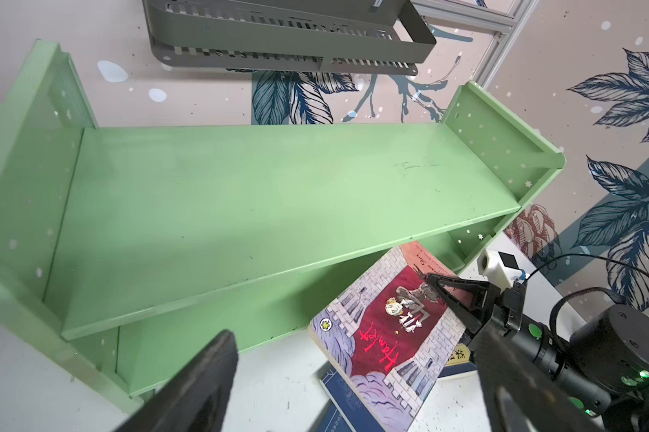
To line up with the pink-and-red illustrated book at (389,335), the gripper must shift right.
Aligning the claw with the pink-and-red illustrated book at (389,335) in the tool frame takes 3.8 cm right and 19.2 cm down.
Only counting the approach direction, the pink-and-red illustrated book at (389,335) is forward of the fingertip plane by 14.1 cm.
